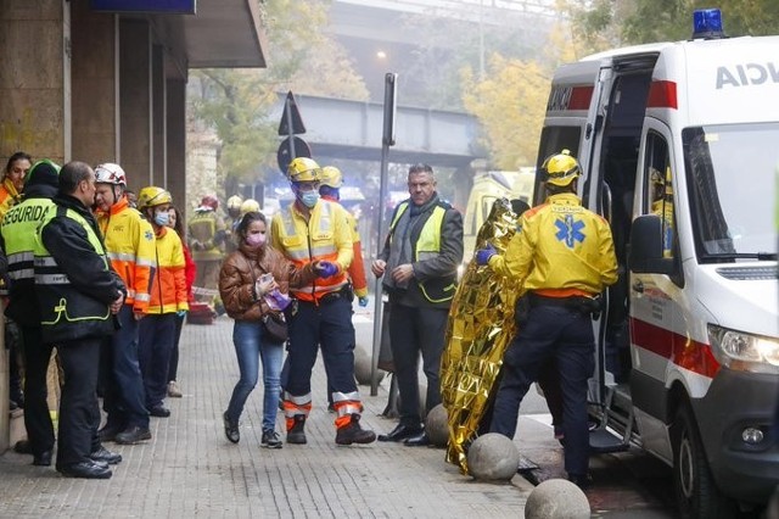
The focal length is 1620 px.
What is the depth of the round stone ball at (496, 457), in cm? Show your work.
Endpoints: (466, 457), (520, 457)
Physical span ≈ 32.9 cm
Span in pixels = 520 - 466 = 54 px
Distance from the camera = focal length × physical span / span in pixels = 1620 × 32.9 / 54 = 987.0 cm
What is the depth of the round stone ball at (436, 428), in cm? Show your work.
Endpoints: (436, 405), (439, 447)
Physical span ≈ 30.2 cm
Span in pixels = √((439 - 436)² + (447 - 405)²) = 42 px
Distance from the camera = focal length × physical span / span in pixels = 1620 × 30.2 / 42 = 1164.9 cm
